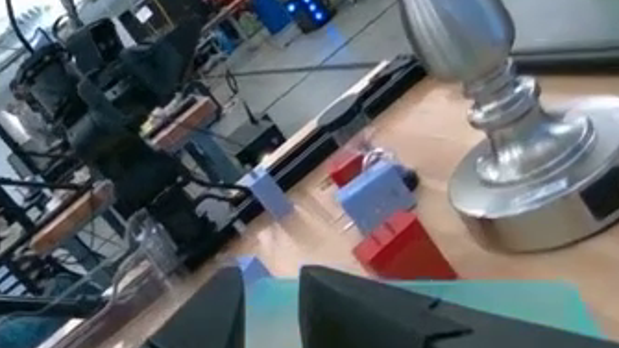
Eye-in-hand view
1. is the point at column 368, row 198 further away than 40 cm from cam
(Y/N)
Y
2. Of the two, the point at column 257, row 2 and the point at column 553, row 291, which one is farther back? Answer in a sentence.
The more distant is the point at column 257, row 2.
3. Find which of the point at column 172, row 180 and the point at column 575, row 93 lies farther from the camera. Answer in a sentence.
It would be the point at column 172, row 180.
4. Could you estimate how far the point at column 533, row 311 is from the camera? Tell me briefly.
27 cm or so.
5. Please give distance of the point at column 533, row 311 from the point at column 394, row 313. Tell me briefly.
approx 21 cm
6. What distance is the point at column 394, row 313 from the camera at? Tell me briefly.
About 8 cm.
